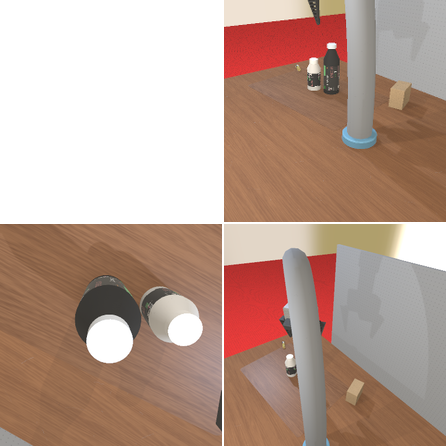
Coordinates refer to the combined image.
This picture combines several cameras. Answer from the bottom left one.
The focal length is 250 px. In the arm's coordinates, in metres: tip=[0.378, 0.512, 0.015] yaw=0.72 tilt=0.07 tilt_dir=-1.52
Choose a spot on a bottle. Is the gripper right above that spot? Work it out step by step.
Bottle: pixel (108, 329)
Going straight down, the gripper lands at: (94, 352)
Offset right in the image ~ 0.008 m
Offset up in the image ~ 0.015 m
Image right, in the arm's axes = (cos(yaw), sin(yaw)) = (cos(0.72), sin(0.72)) = (0.752, 0.659)
Image up, in the arm's axes = (-sin(yaw), cos(yaw)) = (-0.659, 0.752)
Move = offset right * image right + offset up * image up = 0.008 * (0.752, 0.659) + 0.015 * (-0.659, 0.752) = (-0.004, 0.017) m
New position = tip + move = (0.378, 0.512) + (-0.004, 0.017) = (0.374, 0.529) m
Distance to move = sqrt((-0.004)**2 + 0.017**2) = 0.017 m
Lined up (within 0.02 m)? 0.017 < 0.02, so yes
